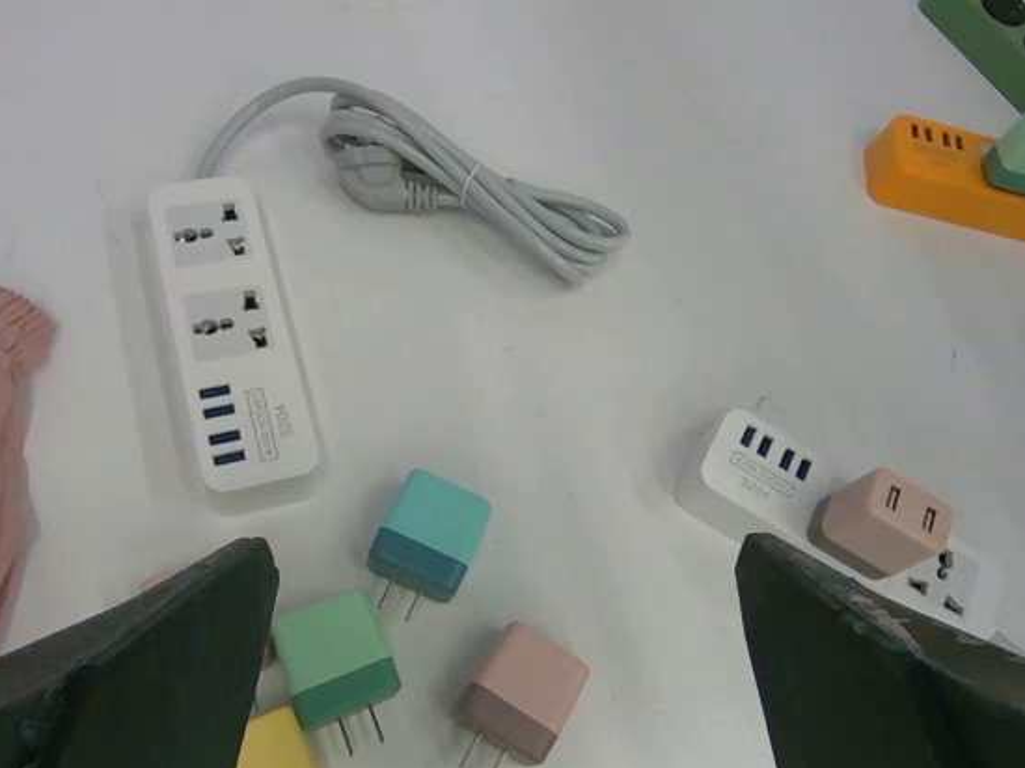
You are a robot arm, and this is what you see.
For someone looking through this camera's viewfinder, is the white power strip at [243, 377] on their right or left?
left

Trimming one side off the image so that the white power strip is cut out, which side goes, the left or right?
left

